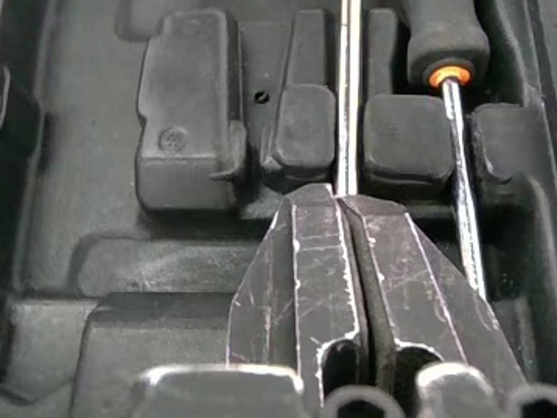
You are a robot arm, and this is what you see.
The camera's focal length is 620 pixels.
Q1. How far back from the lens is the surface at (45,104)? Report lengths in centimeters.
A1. 14.5

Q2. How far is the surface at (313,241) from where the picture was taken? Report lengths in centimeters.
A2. 7.7

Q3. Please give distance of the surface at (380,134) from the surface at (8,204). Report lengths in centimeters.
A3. 7.9

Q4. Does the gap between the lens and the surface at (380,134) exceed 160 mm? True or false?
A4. false

